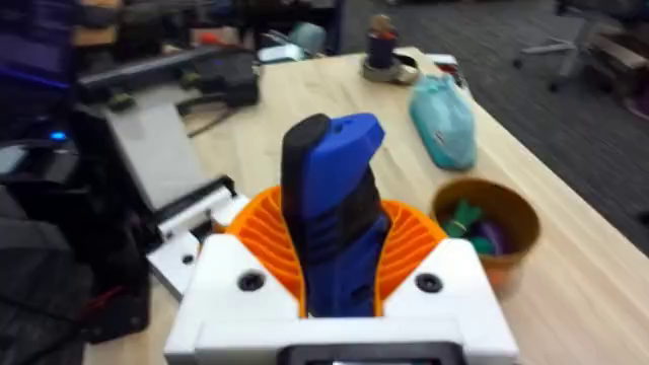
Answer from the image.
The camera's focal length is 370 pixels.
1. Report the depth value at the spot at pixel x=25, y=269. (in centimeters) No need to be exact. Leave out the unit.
151
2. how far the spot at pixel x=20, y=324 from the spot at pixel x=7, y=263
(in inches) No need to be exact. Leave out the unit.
14
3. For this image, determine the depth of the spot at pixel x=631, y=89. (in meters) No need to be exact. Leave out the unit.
2.45
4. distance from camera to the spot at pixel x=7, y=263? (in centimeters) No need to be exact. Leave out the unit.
153
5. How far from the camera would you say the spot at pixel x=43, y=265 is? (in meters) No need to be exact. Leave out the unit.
1.53
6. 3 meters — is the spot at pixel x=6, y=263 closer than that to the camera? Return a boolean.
True
